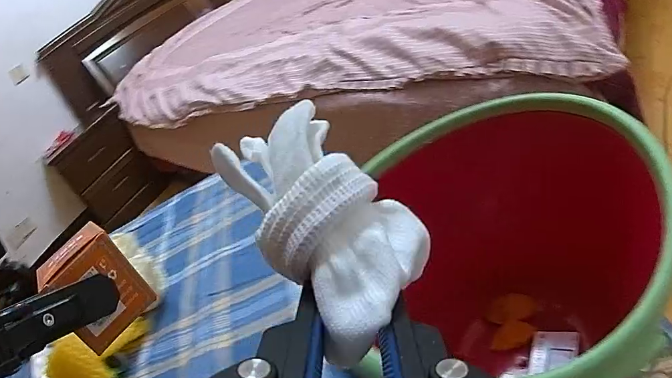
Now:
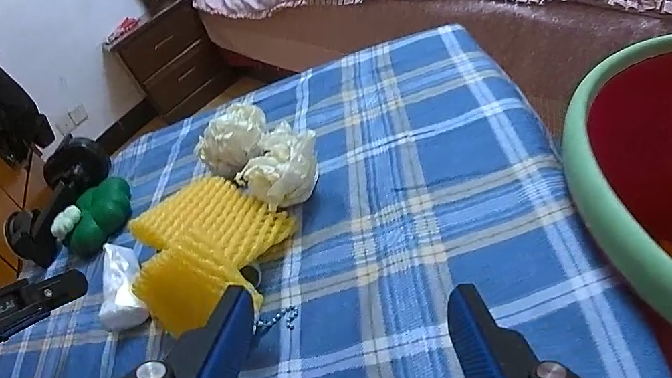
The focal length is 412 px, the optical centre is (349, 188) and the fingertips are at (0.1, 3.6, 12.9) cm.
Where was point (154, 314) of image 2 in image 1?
out of view
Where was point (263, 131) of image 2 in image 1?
[130, 255]
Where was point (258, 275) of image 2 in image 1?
[122, 363]
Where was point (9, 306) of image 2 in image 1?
out of view
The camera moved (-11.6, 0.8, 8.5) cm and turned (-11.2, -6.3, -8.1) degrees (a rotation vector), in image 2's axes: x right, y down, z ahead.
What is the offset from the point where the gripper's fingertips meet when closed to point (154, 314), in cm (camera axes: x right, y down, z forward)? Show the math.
Same point in image 1: out of view, so can't triangulate
Depth ≈ 21.2 cm
Right of the camera ≈ -11.3 cm
Down from the camera ≈ 7.3 cm
Offset = (right, down, depth) - fingertips = (-11.3, 7.3, 21.2) - (0.1, 3.6, 12.9) = (-11.4, 3.7, 8.3) cm
Between the fingers? no
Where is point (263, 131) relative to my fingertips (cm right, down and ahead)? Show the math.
Same point in image 1: (130, 255)
Lens distortion: too large to triangulate
Depth ≈ 33.7 cm
Right of the camera = (x - centre x) * depth / focal length = (263 - 349) * 33.7 / 412 = -7.0 cm
Down from the camera = (y - centre y) * depth / focal length = (131 - 188) * 33.7 / 412 = -4.7 cm
Offset = (right, down, depth) - fingertips = (-7.0, -4.7, 33.7) - (0.1, 3.6, 12.9) = (-7.1, -8.3, 20.8) cm
Between the fingers? no
